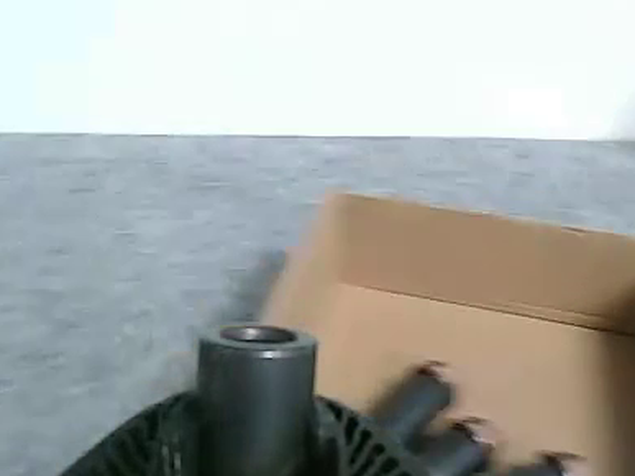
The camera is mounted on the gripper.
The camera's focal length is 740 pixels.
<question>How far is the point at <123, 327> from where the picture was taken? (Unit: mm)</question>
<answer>308 mm</answer>
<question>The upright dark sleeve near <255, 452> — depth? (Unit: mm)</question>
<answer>113 mm</answer>
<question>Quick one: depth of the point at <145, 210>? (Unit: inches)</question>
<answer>15.3 in</answer>
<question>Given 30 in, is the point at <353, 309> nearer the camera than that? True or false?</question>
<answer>True</answer>
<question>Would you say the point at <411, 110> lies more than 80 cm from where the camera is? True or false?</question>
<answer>False</answer>
